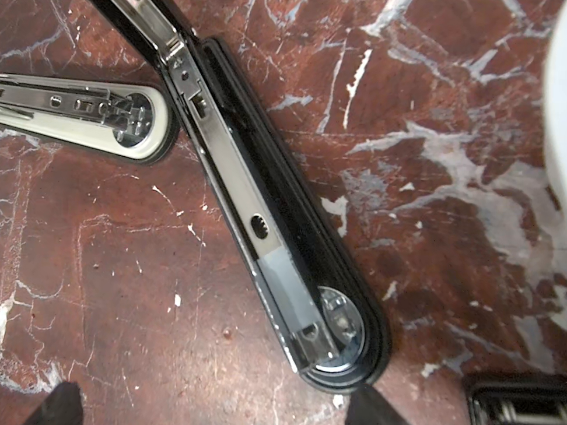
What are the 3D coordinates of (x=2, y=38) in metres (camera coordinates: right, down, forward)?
(-0.209, -0.121, 0.251)

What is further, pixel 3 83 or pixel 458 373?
pixel 3 83

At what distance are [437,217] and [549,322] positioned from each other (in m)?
0.04

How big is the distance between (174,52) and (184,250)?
0.294 feet

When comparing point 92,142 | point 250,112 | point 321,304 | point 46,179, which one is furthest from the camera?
point 46,179

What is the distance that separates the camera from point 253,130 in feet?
0.55

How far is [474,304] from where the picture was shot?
0.510 feet

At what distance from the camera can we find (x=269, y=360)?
177 mm

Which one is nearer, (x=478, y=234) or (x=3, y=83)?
(x=478, y=234)

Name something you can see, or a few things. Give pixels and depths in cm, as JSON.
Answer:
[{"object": "black stapler", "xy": [274, 210], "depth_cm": 15.2}]

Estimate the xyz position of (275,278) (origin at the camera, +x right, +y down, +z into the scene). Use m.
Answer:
(-0.005, 0.022, 0.151)

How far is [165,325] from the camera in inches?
7.67

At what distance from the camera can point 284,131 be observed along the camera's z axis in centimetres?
17.9

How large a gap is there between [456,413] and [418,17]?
0.449 feet

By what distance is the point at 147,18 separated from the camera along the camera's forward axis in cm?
15.6

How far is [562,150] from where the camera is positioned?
0.09 metres

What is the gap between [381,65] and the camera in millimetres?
167

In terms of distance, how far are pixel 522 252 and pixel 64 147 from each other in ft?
0.76
